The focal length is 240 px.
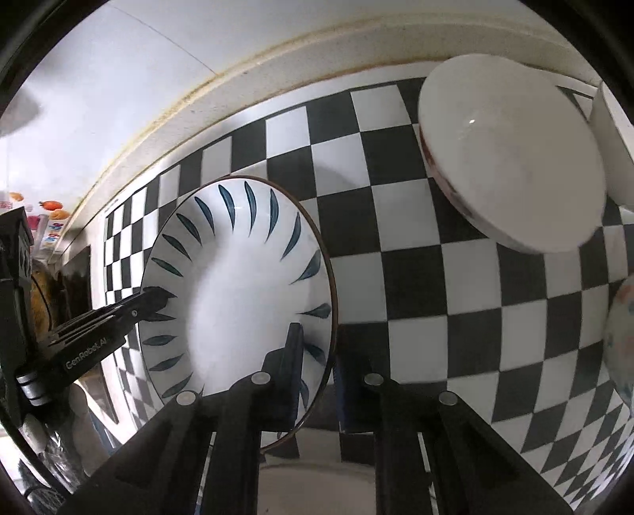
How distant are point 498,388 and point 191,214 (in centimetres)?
24.0

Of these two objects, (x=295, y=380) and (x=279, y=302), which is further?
(x=279, y=302)

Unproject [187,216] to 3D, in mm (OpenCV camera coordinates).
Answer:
(-92, -37, 159)

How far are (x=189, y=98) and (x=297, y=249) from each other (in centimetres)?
17.5

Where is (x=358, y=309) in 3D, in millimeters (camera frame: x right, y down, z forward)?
(27, 25, 143)

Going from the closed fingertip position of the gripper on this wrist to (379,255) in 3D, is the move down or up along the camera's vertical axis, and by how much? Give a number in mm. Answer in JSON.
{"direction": "up", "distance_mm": 44}

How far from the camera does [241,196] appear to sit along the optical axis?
0.14m

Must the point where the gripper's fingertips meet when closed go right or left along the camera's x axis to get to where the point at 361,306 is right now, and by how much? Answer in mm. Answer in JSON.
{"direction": "right", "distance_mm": 27}

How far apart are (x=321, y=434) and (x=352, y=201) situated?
0.17 m

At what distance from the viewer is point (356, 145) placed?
0.14m

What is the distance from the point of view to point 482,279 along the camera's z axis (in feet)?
0.38

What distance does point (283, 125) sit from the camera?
0.534 feet

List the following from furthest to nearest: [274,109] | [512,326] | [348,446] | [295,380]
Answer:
[274,109], [348,446], [512,326], [295,380]

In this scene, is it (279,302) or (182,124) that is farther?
(182,124)

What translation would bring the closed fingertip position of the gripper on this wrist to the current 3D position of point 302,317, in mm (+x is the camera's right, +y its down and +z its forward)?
(-7, -10, 2)

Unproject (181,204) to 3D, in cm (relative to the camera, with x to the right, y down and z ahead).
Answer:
(-9.6, -4.6, 15.5)

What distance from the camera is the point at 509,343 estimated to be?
0.353 ft

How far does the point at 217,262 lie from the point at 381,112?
0.507 feet

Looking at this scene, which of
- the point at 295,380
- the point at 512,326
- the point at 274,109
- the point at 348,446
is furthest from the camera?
the point at 274,109

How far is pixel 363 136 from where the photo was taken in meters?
0.14

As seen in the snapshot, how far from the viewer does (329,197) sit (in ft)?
0.49

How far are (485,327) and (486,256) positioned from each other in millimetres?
42

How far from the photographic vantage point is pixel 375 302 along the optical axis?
0.14 m

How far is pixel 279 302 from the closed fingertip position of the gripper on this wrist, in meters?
0.03

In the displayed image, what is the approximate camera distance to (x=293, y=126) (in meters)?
0.16

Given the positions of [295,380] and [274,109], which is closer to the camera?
[295,380]

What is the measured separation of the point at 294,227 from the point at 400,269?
6.4 centimetres
